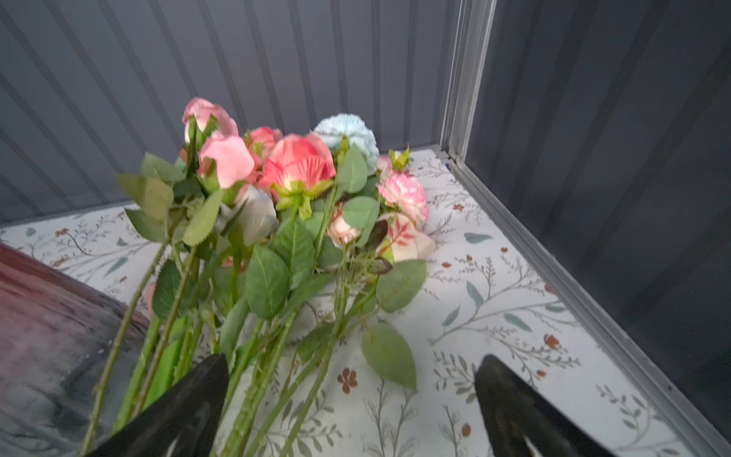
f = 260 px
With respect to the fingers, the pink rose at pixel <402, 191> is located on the right.
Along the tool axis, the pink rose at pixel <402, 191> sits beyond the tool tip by 188mm.
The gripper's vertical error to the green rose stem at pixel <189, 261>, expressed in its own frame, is 29mm down.
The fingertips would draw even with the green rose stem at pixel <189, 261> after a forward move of 108mm.
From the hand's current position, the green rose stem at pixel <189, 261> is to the left.
